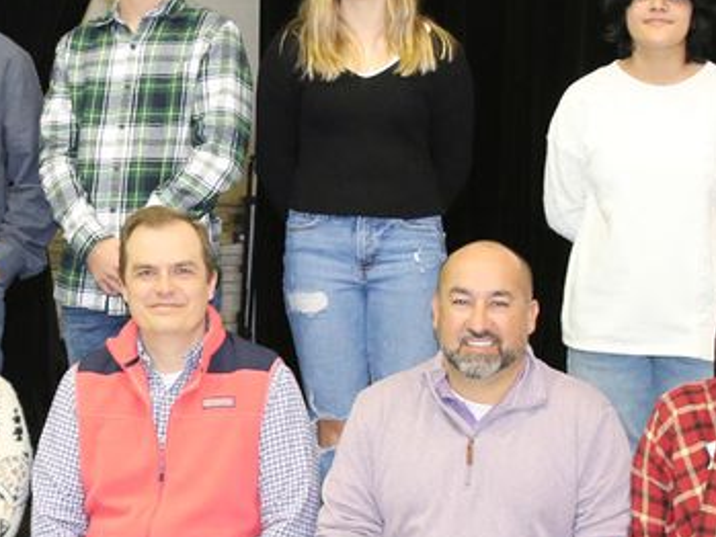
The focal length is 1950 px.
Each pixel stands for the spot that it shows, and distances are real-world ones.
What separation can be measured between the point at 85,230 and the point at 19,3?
4.92ft

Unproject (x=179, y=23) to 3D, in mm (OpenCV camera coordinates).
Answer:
(-343, -469, 3744)

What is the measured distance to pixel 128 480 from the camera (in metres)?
3.12

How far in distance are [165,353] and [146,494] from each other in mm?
232

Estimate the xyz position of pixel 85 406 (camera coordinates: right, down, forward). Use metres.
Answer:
(-0.45, 0.23, 3.17)

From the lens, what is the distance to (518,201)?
7.36 metres

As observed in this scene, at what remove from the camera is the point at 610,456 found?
306 cm

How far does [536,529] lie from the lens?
9.89 feet

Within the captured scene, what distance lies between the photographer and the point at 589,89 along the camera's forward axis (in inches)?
140

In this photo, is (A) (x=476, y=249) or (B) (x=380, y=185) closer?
(A) (x=476, y=249)

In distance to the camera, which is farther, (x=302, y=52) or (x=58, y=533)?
(x=302, y=52)

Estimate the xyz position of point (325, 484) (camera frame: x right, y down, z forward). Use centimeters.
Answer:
(-5, 34, 308)

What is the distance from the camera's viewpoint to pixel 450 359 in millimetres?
3076

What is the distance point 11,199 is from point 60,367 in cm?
201

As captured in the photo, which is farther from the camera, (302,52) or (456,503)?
(302,52)

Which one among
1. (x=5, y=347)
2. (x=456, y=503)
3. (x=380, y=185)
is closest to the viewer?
(x=456, y=503)

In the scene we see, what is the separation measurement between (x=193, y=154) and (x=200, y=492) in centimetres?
83

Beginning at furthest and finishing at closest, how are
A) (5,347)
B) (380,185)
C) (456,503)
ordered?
(5,347)
(380,185)
(456,503)

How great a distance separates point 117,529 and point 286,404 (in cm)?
34

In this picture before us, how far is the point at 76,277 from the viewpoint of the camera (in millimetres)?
3769

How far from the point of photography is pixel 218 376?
316 centimetres

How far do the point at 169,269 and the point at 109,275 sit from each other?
0.54 m

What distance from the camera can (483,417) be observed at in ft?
10.1
